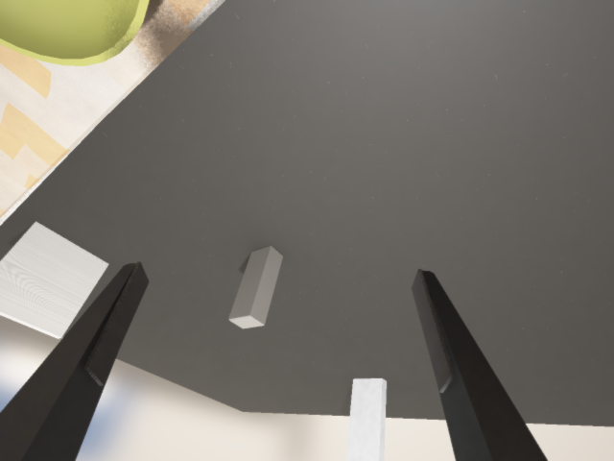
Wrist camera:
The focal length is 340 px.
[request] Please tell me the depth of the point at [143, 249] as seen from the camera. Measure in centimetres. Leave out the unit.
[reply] 206.4
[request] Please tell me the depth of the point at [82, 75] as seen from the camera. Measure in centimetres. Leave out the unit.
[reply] 19.0
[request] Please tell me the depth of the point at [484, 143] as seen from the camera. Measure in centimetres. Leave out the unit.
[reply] 112.4
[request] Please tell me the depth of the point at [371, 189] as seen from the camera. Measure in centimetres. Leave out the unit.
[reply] 136.8
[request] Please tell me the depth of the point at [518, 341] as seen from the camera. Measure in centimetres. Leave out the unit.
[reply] 211.8
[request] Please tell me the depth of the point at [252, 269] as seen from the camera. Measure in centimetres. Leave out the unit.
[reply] 175.6
